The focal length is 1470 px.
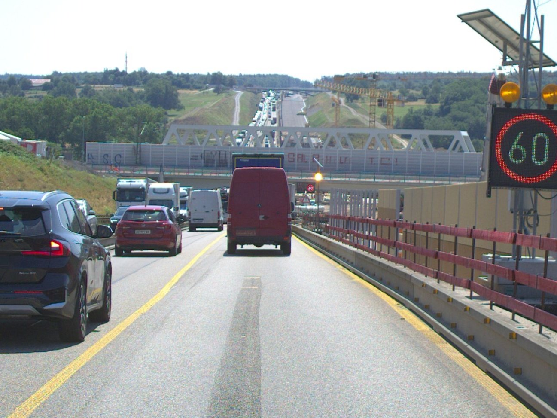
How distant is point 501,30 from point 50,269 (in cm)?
1446

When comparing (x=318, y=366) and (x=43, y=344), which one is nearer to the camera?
(x=318, y=366)

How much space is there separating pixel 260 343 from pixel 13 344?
8.57 ft

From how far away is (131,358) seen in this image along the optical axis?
14013mm

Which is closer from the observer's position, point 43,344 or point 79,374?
point 79,374

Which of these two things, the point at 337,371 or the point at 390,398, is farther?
the point at 337,371

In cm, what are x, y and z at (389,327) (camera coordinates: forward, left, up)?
(1811, -136, -145)

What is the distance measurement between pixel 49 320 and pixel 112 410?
15.0 ft

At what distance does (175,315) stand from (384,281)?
915cm

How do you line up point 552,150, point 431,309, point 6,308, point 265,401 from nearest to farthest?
point 265,401
point 6,308
point 431,309
point 552,150

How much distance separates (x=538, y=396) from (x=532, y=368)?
3.05 feet

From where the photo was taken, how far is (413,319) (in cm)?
1933

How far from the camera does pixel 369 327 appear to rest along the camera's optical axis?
59.4 feet

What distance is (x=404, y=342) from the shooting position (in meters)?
16.1

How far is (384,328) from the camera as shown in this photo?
58.8 feet

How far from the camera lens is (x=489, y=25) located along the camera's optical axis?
27.0m

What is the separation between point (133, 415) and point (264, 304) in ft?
37.0

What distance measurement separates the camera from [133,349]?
14983mm

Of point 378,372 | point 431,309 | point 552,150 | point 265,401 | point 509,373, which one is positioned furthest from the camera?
point 552,150

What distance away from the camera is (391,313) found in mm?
20159

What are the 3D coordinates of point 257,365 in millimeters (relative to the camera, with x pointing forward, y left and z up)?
(13721, 194, -1450)

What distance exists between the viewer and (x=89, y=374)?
503 inches

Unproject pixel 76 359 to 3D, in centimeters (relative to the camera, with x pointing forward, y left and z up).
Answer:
(1399, 192, -143)
